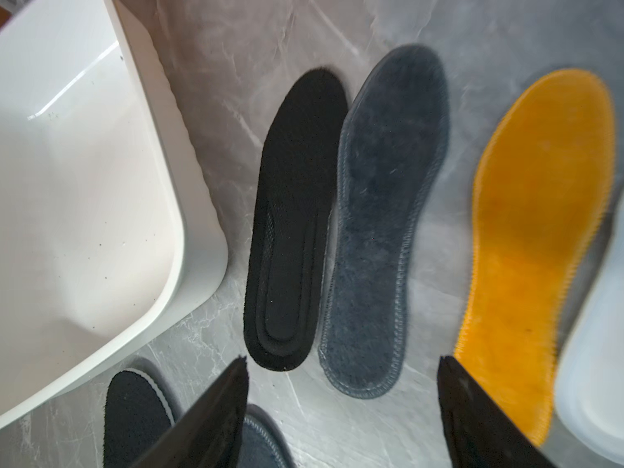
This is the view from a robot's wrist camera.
Operator: camera to the black foot-shaped insole at column 295, row 194 distance pls
Robot: approx. 0.240 metres
Operator: Can u tell how long the black foot-shaped insole at column 295, row 194 is
Robot: approx. 0.247 metres
